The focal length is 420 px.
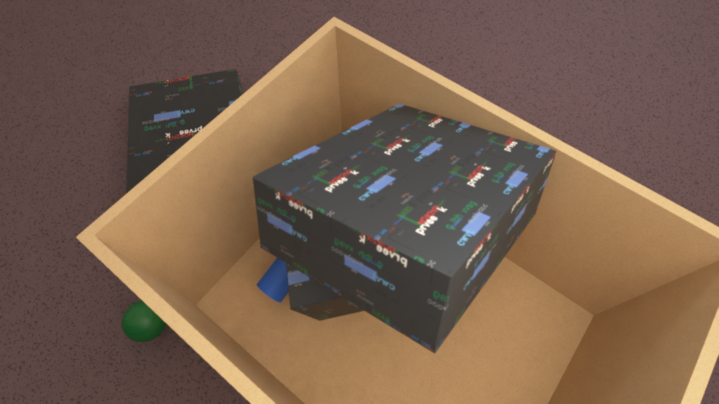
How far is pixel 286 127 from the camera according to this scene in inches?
17.60

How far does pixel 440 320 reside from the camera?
0.772 ft

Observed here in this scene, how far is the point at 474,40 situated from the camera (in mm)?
712

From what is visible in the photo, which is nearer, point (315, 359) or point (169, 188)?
point (169, 188)

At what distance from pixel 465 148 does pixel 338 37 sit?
0.602ft

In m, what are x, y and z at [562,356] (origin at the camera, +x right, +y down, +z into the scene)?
(0.231, 0.175, 0.479)

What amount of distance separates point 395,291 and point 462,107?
0.206m

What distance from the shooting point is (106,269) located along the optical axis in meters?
0.530

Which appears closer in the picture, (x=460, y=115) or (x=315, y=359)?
(x=460, y=115)

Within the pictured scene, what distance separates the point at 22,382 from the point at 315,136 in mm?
429

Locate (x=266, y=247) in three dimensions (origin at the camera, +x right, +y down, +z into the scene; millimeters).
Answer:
(-70, 34, 318)

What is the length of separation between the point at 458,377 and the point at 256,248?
0.285 meters

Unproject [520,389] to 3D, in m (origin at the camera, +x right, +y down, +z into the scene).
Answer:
(0.177, 0.206, 0.464)

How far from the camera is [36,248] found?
21.37 inches

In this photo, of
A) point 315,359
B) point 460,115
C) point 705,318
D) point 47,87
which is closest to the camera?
point 705,318

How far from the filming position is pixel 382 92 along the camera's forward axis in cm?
44.5

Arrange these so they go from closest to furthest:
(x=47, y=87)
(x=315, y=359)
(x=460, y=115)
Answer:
1. (x=460, y=115)
2. (x=315, y=359)
3. (x=47, y=87)

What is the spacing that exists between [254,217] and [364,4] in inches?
18.41

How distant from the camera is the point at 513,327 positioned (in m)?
0.494

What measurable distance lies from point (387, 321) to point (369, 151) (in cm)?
13.0

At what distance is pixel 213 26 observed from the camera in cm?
72.9

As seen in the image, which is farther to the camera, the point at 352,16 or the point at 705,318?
the point at 352,16

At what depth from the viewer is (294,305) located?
36.5cm
